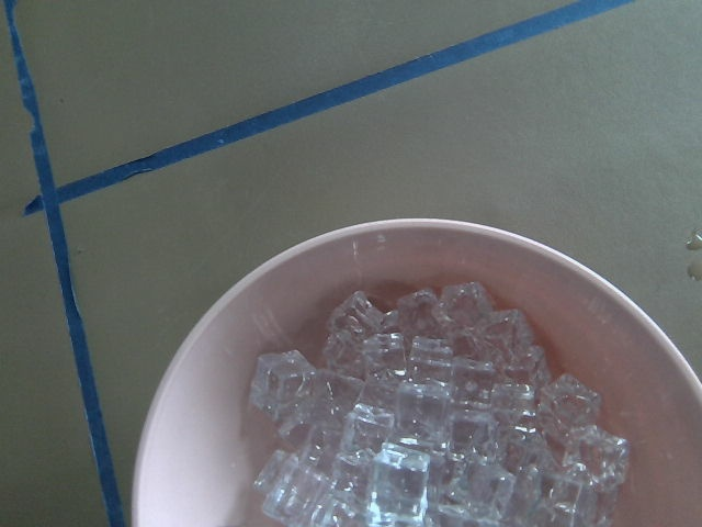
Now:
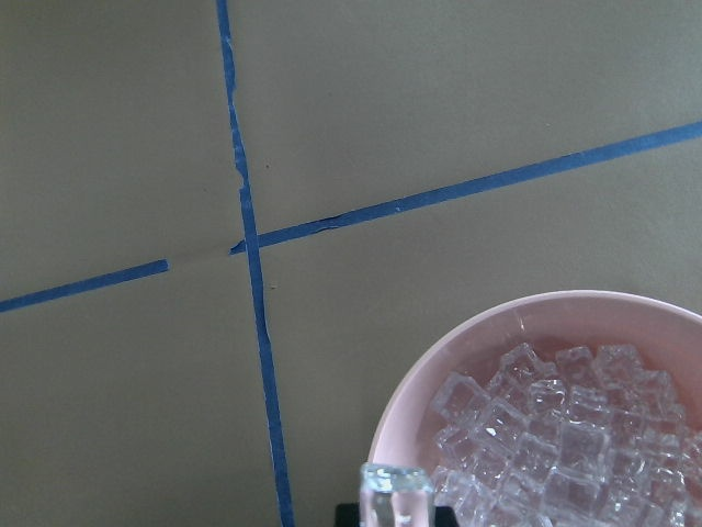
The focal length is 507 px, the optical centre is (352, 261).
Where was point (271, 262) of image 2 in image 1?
[75, 221]
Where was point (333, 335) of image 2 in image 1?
[155, 302]
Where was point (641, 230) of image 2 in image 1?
[499, 144]
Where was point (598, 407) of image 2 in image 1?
[441, 361]
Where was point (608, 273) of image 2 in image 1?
[464, 199]
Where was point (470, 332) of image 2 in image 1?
[256, 287]
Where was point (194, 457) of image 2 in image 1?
[4, 463]
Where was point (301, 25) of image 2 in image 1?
out of view
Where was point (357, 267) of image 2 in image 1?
[177, 217]
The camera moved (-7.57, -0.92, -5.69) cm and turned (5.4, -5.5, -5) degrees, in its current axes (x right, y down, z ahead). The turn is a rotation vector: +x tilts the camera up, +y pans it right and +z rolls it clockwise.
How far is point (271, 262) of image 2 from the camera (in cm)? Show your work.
Same point in image 1: (75, 221)
Lens distortion: small
Without the rotation = (75, 221) rotated by (-5.4, 5.5, 5) degrees = (139, 249)
Disparity in x = 139 - 271 = -132 px
Pixels from centre = 139 - 352 = -213 px
Depth = (focal length · move right - pixels from centre · move ahead) / disparity = (507 · (-7.57) - (-213) · (-5.69)) / (-132) = (-3837.99 - 1211.97) / (-132) = -5049.96 / (-132) = 38.3 cm
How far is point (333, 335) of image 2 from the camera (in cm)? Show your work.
Same point in image 1: (155, 302)
Lens distortion: small
Without the rotation = (155, 302) rotated by (-5.4, 5.5, 5) degrees = (203, 334)
Disparity in x = 203 - 333 = -130 px
Pixels from centre = 203 - 352 = -149 px
Depth = (focal length · move right - pixels from centre · move ahead) / disparity = (507 · (-7.57) - (-149) · (-5.69)) / (-130) = (-3837.99 - 847.81) / (-130) = -4685.8 / (-130) = 36.0 cm
